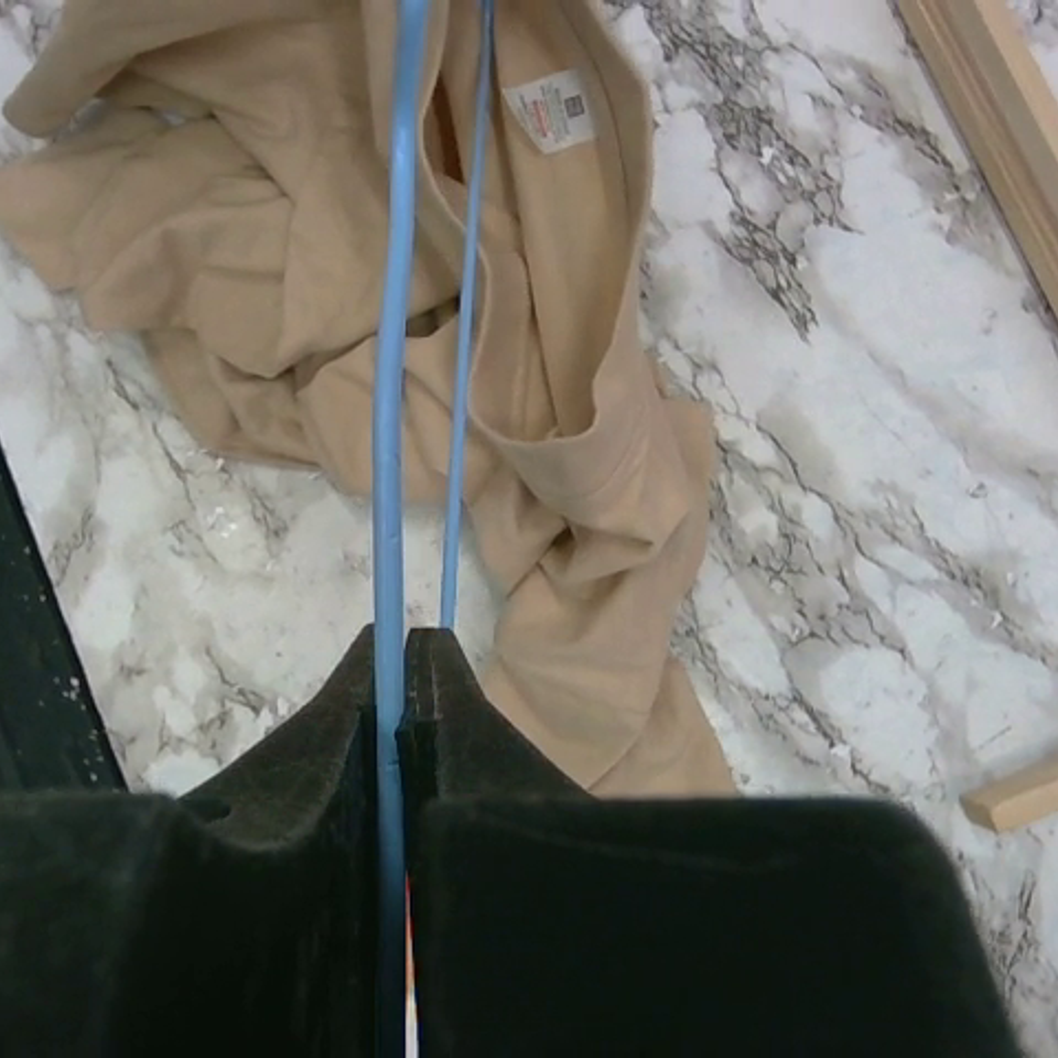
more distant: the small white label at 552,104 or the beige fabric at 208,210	The beige fabric.
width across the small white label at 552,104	25 millimetres.
